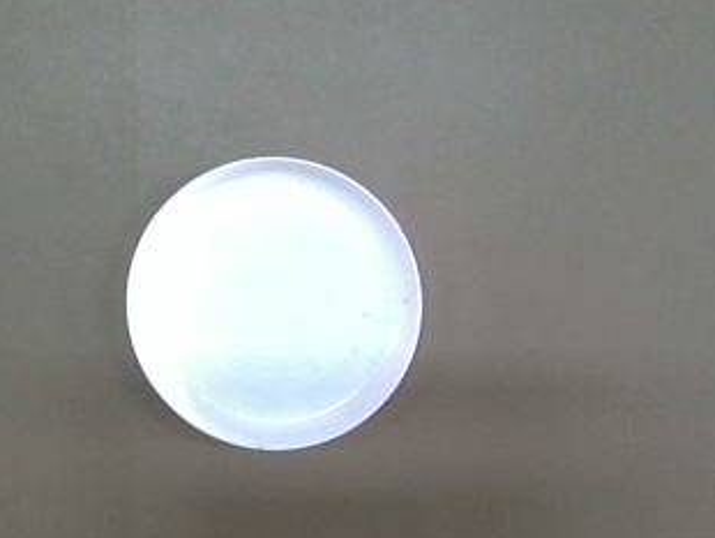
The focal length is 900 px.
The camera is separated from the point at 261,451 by 59 cm.
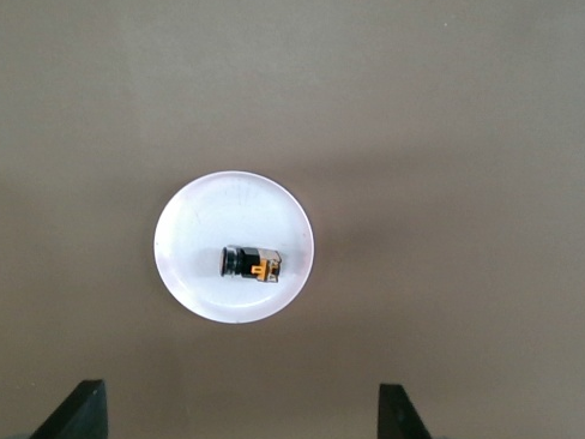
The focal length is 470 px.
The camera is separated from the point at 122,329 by 57 cm.
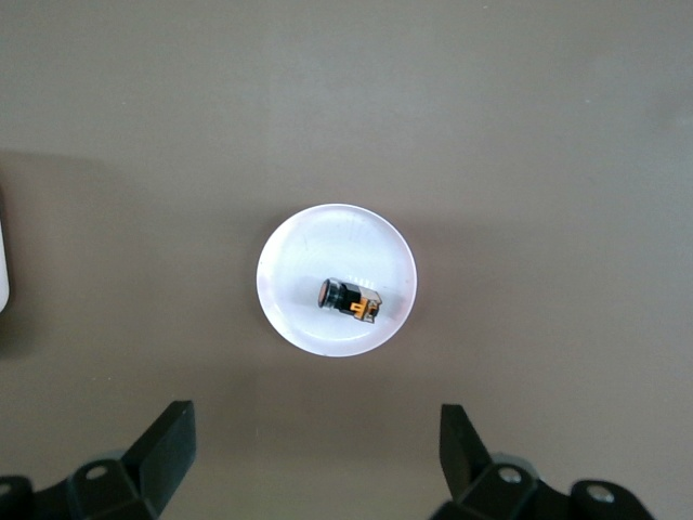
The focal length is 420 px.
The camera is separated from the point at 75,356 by 53 cm.
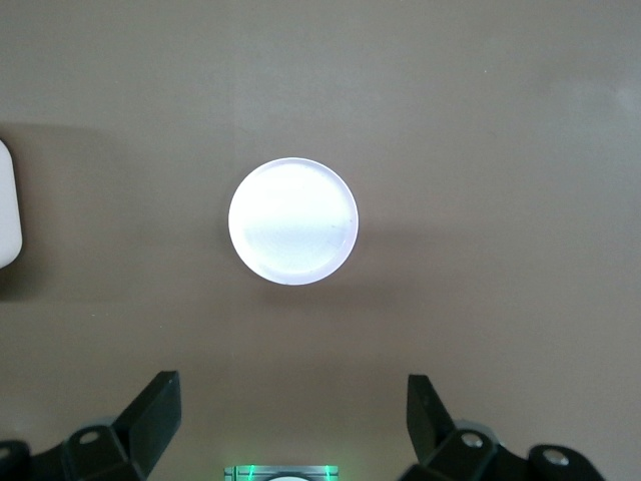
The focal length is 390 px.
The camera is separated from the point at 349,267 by 59 cm.
